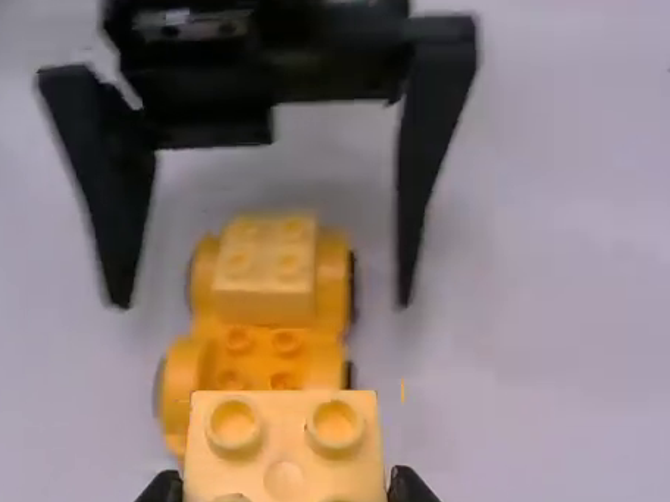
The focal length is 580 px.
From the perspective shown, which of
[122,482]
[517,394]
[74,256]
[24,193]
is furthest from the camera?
[24,193]

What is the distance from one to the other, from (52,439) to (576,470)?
0.571ft

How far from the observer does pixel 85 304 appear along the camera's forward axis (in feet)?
0.745

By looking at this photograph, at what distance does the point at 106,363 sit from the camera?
208 millimetres

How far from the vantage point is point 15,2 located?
416 mm

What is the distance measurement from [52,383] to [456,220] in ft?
0.589

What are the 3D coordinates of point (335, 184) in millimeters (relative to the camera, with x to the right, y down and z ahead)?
(0, -31, 278)

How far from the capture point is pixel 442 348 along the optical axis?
21.6cm

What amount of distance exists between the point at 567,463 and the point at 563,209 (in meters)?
0.121

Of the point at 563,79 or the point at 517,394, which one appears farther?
the point at 563,79

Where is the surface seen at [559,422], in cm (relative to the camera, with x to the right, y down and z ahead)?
(7.5, 5.8, 19.6)

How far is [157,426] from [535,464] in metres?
0.126

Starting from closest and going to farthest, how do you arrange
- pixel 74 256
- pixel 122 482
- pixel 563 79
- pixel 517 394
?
1. pixel 122 482
2. pixel 517 394
3. pixel 74 256
4. pixel 563 79

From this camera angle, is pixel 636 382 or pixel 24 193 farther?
pixel 24 193

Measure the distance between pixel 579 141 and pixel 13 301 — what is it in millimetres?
275

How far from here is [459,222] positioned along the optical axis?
0.261 metres

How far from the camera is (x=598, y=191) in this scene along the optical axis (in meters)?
0.275

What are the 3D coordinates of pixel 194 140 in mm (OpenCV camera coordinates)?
(-55, -43, 226)

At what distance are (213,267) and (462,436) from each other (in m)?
0.101

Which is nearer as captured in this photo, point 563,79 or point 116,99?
point 116,99

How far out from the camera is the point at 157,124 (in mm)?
220

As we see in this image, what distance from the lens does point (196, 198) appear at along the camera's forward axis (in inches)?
10.67

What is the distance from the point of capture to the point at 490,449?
0.619ft
